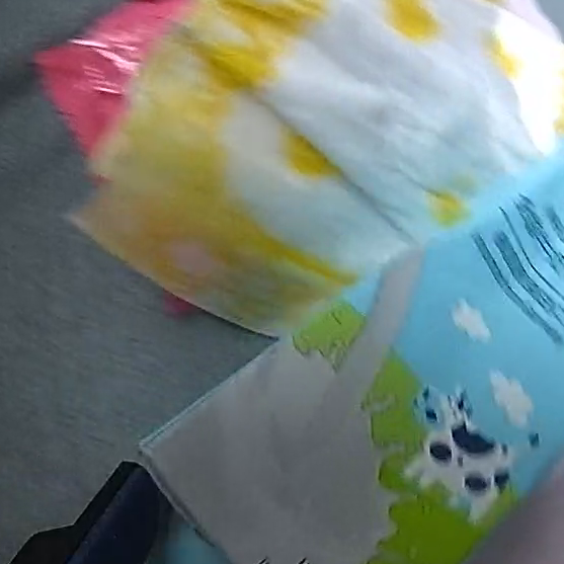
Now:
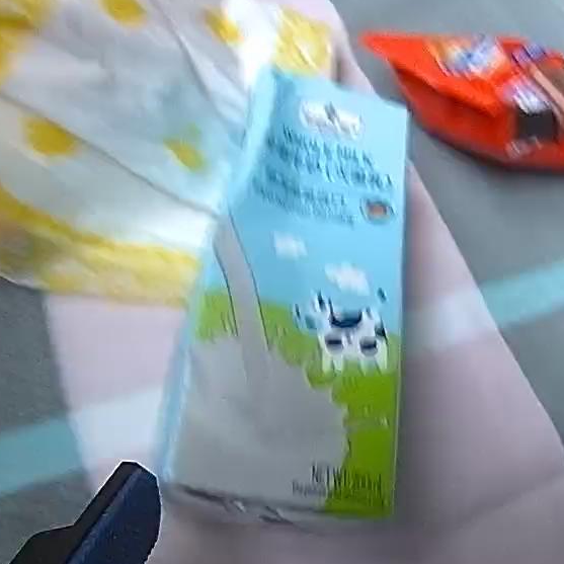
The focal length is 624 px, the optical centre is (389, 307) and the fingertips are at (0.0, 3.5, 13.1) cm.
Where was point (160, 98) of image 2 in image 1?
[438, 139]
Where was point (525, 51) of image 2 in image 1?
out of view
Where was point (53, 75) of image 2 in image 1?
[326, 94]
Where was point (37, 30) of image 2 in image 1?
[306, 31]
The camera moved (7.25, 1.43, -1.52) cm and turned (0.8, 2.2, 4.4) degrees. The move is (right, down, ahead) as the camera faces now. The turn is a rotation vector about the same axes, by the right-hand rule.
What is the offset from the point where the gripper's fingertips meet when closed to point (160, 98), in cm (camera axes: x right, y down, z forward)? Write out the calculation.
In image 1: (438, 139)
Lens distortion: too large to triangulate
Depth by eye ≈ 16.3 cm
Right of the camera ≈ -6.6 cm
Down from the camera ≈ -6.0 cm
Offset = (right, down, depth) - fingertips = (-6.6, -6.0, 16.3) - (0.0, 3.5, 13.1) = (-6.6, -9.5, 3.2) cm
Would closing now pinch that exact spot? no
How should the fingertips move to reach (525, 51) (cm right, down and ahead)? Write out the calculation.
In image 1: out of view, so can't triangulate
Depth by eye ≈ 22.5 cm
Right of the camera ≈ 5.3 cm
Down from the camera ≈ -10.0 cm
Offset = (right, down, depth) - fingertips = (5.3, -10.0, 22.5) - (0.0, 3.5, 13.1) = (5.3, -13.5, 9.4) cm
Would closing now pinch that exact spot? no
